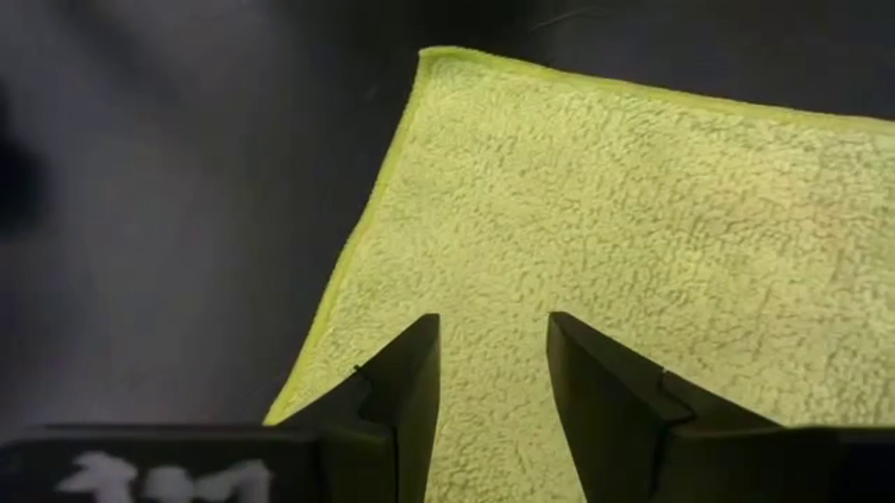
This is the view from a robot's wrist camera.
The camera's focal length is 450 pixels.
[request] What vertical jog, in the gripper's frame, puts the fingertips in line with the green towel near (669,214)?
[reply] In the gripper frame, the vertical correction needed to align with the green towel near (669,214) is 2.1 cm up.
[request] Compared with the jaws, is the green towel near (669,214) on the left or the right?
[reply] Horizontally, the green towel near (669,214) is offset from the gripper to the right.
